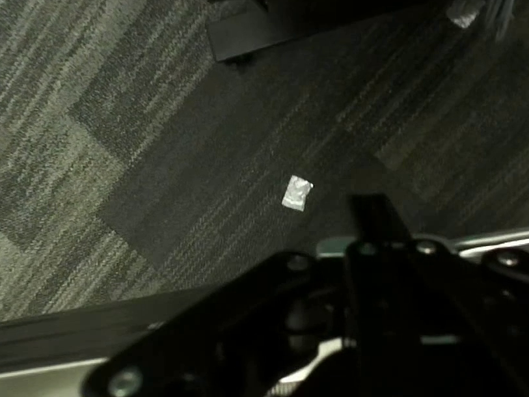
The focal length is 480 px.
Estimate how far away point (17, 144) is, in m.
1.125
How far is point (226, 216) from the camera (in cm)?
105.6
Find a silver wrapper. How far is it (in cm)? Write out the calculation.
Location: (297, 193)
Edge pixels: (290, 209), (303, 178)
Size in the image = sqrt((303 - 290)^2 + (209 - 178)^2) = 34 px
Physical size ≈ 7.1 cm
Distance from the camera = focal length * physical size / size in the image = 480 * 7.1 / 34 = 100.2 cm
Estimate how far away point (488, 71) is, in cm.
92.3
